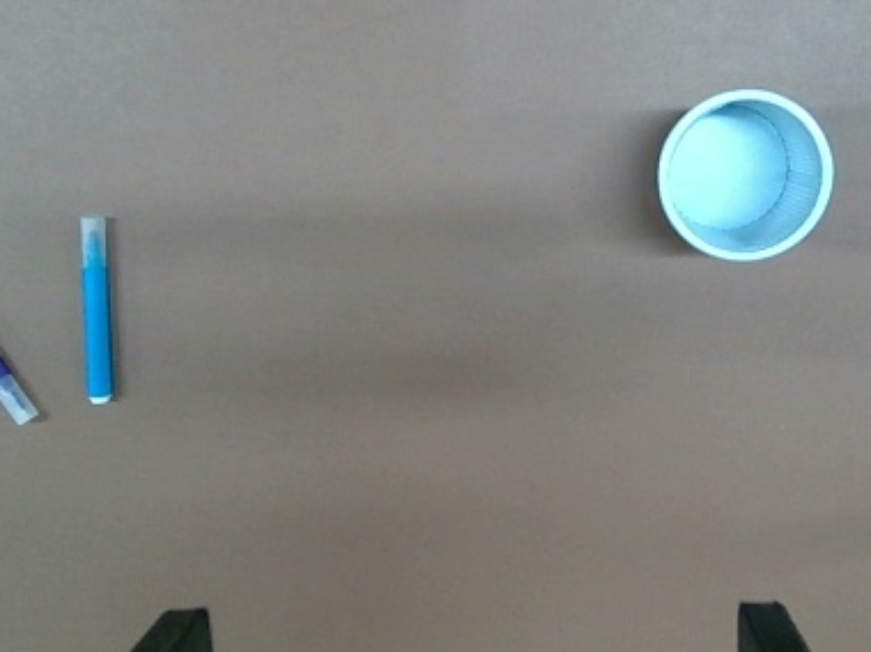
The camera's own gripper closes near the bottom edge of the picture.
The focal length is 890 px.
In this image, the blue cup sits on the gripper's right.
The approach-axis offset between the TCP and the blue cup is 40.3 cm.
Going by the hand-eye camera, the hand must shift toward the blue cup up.
